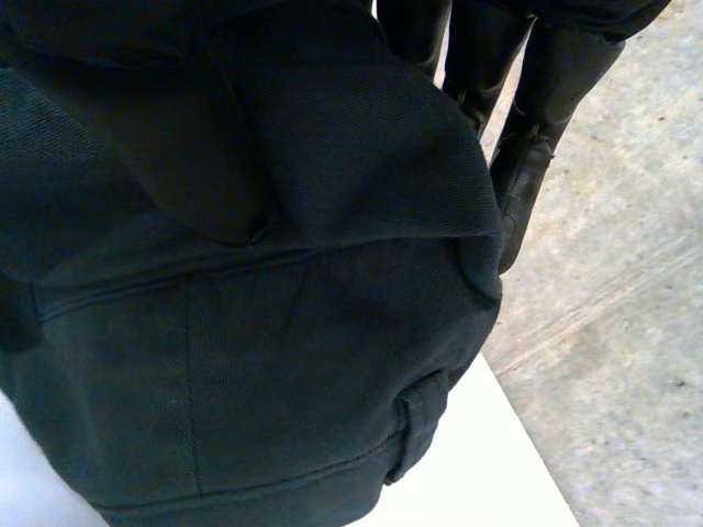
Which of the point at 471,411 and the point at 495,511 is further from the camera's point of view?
the point at 471,411

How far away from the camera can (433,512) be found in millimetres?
257

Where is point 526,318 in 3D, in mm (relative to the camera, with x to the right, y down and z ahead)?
(212, 70, 513)

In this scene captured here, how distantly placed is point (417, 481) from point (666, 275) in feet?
1.138

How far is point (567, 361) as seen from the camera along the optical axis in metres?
0.469

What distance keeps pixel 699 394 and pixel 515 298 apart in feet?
0.643

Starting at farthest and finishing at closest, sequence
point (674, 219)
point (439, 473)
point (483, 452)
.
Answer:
point (674, 219) > point (483, 452) > point (439, 473)

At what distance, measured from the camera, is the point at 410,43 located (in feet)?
0.407

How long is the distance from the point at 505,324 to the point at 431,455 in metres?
0.275

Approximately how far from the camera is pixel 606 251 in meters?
0.477

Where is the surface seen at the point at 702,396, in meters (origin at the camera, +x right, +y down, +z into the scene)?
(0.319, 0.123, 0.386)

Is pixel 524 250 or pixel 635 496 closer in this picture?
pixel 635 496

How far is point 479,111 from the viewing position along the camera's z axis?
0.133 m

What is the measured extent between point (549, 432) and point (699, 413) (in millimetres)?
132

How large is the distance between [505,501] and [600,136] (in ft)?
1.405

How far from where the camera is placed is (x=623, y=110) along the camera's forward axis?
0.512 meters

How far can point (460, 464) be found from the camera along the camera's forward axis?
1.038ft

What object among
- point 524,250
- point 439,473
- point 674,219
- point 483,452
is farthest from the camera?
point 524,250

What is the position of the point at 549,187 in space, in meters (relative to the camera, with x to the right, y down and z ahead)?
(0.255, -0.092, 0.545)

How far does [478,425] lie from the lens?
388mm

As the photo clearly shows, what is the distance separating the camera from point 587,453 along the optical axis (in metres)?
0.430

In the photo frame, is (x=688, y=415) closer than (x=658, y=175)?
Yes

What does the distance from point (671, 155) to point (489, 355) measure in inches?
11.71
